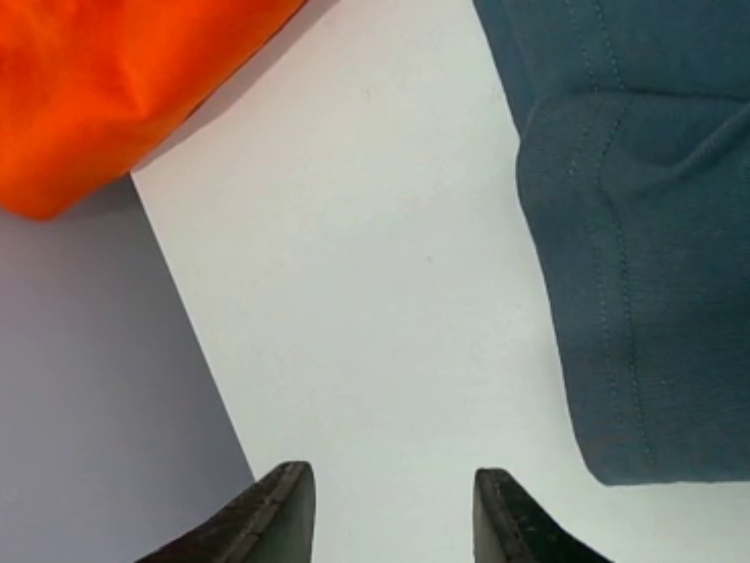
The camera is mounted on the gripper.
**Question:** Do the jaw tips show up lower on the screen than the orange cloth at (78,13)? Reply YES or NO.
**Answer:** YES.

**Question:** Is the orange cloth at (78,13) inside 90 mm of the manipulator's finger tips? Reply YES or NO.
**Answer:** NO.

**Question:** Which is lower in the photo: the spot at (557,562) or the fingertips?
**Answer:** The spot at (557,562).

